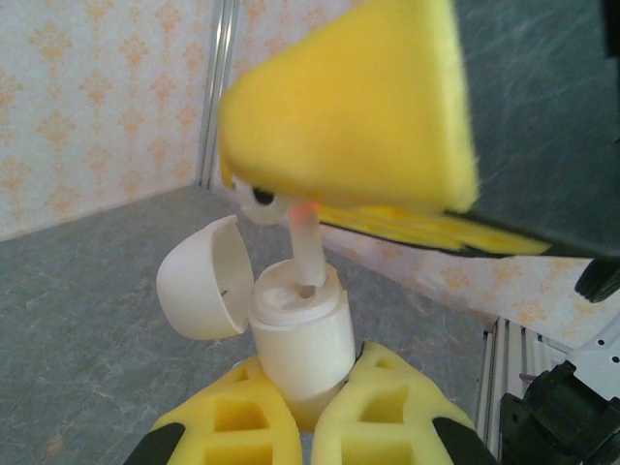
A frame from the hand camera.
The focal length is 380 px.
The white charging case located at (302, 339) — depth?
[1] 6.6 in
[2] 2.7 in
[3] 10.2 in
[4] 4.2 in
[2] 2.7 in
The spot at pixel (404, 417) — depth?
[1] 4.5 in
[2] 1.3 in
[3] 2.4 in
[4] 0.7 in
[3] 2.4 in
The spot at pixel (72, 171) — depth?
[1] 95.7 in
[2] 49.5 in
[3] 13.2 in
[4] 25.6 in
[4] 25.6 in
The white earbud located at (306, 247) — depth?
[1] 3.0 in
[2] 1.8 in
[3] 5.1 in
[1] 3.0 in
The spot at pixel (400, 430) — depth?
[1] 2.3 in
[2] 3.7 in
[1] 2.3 in
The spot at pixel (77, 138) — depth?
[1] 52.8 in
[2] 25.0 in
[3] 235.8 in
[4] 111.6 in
[2] 25.0 in
